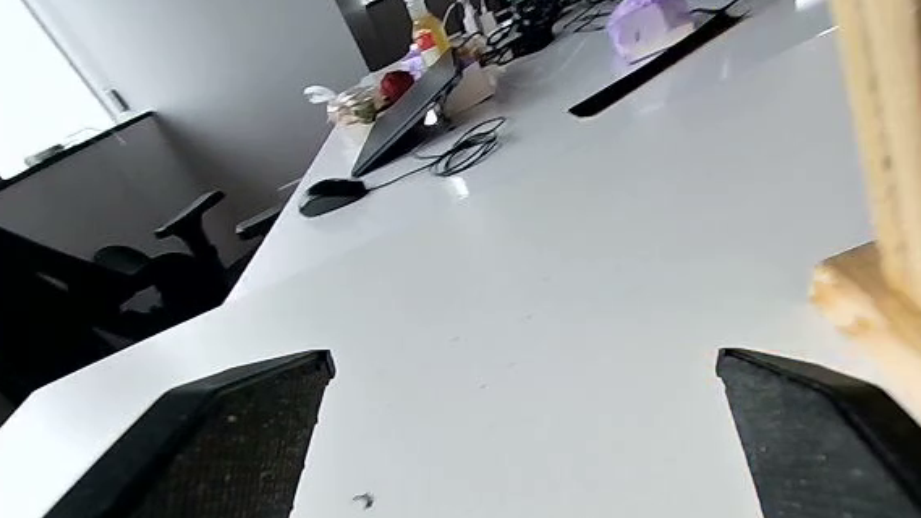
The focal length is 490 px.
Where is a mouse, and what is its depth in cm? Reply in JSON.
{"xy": [331, 193], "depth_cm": 78.8}
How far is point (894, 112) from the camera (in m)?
0.156
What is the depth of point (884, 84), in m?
0.154
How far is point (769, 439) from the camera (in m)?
0.080
